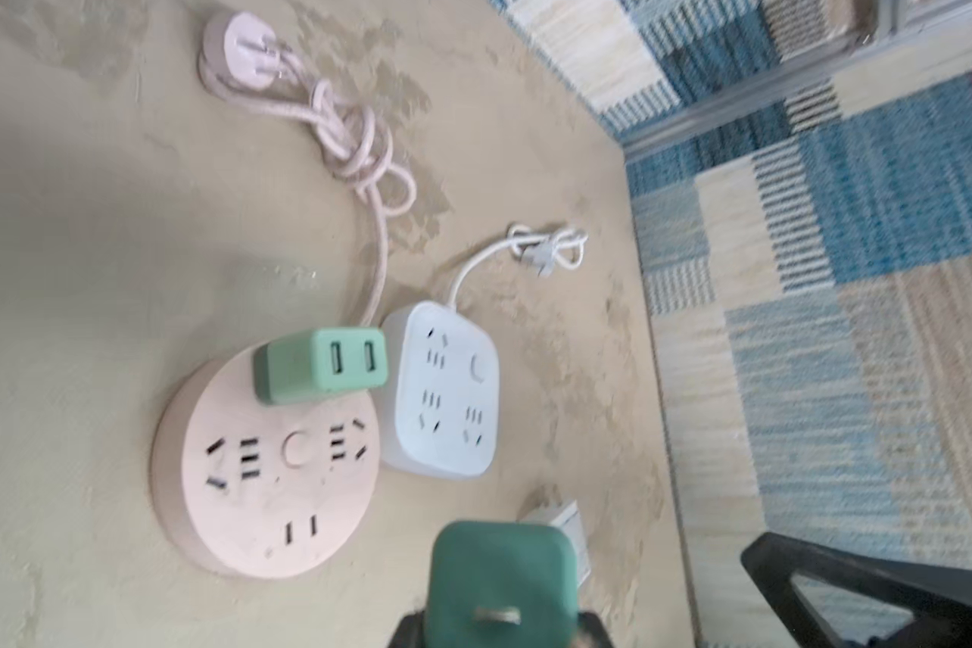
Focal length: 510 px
What would a ruler say the green plug at (319,362) is, lengthwise?
Answer:
6 centimeters
What's the z-distance of the green plug at (319,362) from the camera?
Answer:
21 centimeters
